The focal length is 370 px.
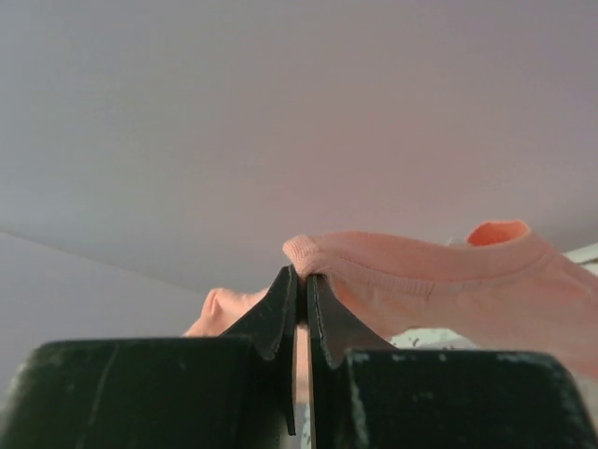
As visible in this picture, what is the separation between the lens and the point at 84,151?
48.6 cm

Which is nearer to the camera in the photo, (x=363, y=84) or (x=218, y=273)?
(x=363, y=84)

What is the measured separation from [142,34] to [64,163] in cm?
29.4

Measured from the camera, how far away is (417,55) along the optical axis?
29.7cm

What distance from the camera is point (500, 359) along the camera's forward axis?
3.3 centimetres

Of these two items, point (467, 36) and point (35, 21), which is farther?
point (35, 21)

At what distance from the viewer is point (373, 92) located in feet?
1.094

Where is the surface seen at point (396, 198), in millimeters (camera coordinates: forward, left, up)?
(465, -114, 40)

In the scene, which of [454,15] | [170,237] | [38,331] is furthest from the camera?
[38,331]

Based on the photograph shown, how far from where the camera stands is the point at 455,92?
0.321 metres

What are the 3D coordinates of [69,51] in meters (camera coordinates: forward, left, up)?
(0.349, 0.228, 0.172)

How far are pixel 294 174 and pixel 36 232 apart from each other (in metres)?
0.653

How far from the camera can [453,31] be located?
27.6 centimetres

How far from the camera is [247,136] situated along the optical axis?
0.410m

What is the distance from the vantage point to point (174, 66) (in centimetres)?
34.5

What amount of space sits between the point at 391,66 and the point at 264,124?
144mm

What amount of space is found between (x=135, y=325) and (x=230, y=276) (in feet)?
0.938
